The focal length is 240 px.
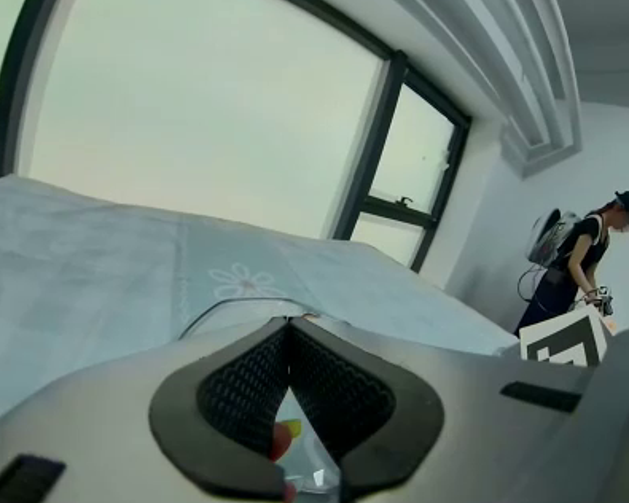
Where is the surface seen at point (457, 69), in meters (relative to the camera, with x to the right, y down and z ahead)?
(0.841, -0.959, 1.005)

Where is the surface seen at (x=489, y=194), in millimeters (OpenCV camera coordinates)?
(1339, -368, 1609)

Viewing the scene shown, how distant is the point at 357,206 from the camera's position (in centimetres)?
133.8

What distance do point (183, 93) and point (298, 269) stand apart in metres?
0.87

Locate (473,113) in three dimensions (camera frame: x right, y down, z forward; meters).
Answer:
(1.230, -0.960, 1.456)

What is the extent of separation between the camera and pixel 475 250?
1.80 m

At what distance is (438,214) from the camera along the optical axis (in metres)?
1.78

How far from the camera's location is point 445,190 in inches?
67.98

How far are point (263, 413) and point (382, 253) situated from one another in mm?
1010

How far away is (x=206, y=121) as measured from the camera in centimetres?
86.7

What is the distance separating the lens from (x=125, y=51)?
1.860ft

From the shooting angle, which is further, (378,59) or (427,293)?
(378,59)

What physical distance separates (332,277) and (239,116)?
2.664ft

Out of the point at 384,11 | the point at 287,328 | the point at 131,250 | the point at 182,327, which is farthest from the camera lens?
the point at 384,11

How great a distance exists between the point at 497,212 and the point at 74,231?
2509 mm

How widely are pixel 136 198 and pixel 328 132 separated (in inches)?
39.69

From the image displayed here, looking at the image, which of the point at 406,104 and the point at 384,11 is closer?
the point at 384,11

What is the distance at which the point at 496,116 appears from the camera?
1.36 meters

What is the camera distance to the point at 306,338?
10.0 centimetres

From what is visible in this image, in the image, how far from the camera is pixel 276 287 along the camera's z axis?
51.1 centimetres

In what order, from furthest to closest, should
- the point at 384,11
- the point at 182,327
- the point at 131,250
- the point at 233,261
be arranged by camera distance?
the point at 384,11
the point at 233,261
the point at 131,250
the point at 182,327

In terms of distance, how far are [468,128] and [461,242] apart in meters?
0.89

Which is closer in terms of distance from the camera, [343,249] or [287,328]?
[287,328]
